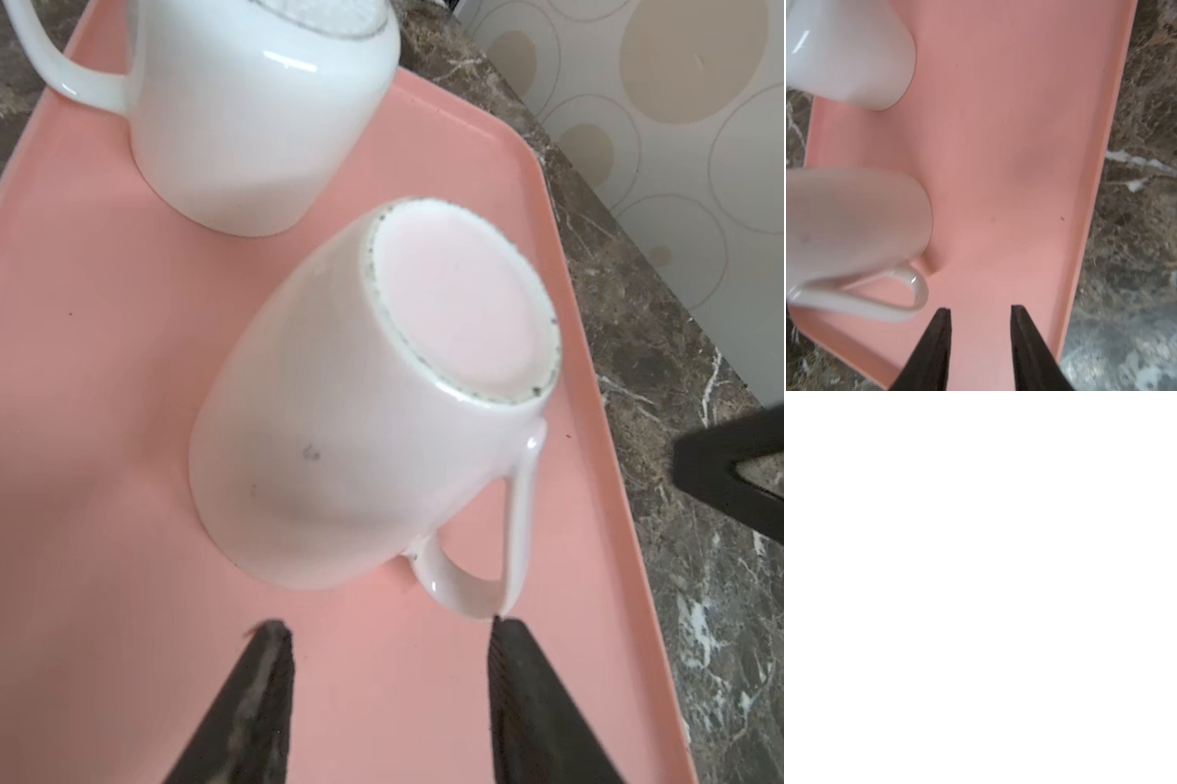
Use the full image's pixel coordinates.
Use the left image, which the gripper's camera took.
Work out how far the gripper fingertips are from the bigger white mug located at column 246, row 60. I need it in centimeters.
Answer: The gap is 15 centimeters.
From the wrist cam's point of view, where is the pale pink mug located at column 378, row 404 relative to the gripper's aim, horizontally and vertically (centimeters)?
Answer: 0 centimeters to the left and 3 centimeters up, roughly.
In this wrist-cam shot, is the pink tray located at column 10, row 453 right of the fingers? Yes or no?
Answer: no
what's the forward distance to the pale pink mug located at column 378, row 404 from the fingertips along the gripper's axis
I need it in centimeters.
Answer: Around 3 centimeters to go.
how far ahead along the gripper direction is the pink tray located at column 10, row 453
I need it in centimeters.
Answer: Approximately 6 centimeters.
